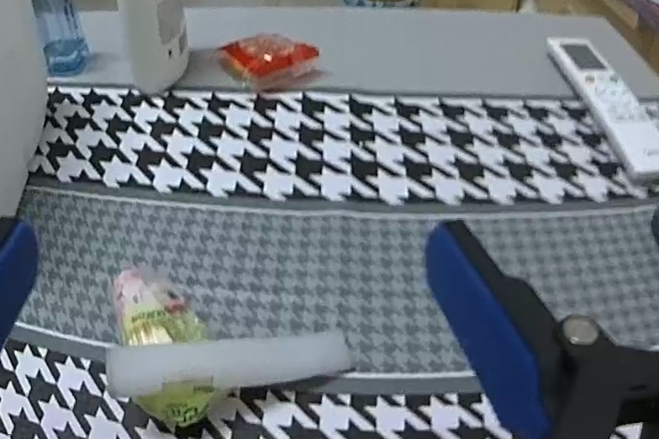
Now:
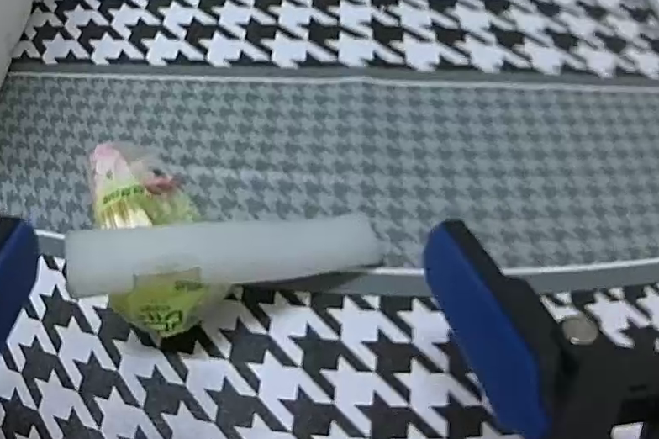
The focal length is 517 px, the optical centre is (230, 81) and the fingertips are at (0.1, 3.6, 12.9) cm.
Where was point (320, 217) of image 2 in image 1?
[304, 332]
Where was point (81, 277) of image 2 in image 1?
[123, 384]
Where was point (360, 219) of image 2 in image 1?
[336, 334]
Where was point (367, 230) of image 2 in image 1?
[342, 343]
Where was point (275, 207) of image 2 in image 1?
[266, 323]
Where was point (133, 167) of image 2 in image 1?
[152, 290]
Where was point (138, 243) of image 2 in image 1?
[165, 357]
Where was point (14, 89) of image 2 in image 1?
[33, 203]
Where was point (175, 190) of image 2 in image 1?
[186, 310]
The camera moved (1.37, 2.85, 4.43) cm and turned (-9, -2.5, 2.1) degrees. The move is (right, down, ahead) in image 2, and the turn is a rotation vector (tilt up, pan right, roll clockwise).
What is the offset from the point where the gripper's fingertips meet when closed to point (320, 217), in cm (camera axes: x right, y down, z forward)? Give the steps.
In image 1: (304, 332)
Lens distortion: too large to triangulate
Estimated depth ≈ 17.9 cm
Right of the camera ≈ 3.2 cm
Down from the camera ≈ 4.9 cm
Offset = (right, down, depth) − fingertips = (3.2, 4.9, 17.9) − (0.1, 3.6, 12.9) = (3.1, 1.3, 5.0) cm
If I closed now, would that point be between the fingertips? no
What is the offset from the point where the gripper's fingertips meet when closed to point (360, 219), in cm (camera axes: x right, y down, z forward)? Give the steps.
In image 1: (336, 334)
Lens distortion: too large to triangulate
Estimated depth ≈ 18.0 cm
Right of the camera ≈ 4.8 cm
Down from the camera ≈ 5.0 cm
Offset = (right, down, depth) − fingertips = (4.8, 5.0, 18.0) − (0.1, 3.6, 12.9) = (4.7, 1.4, 5.1) cm
If I closed now, would that point be between the fingertips? no
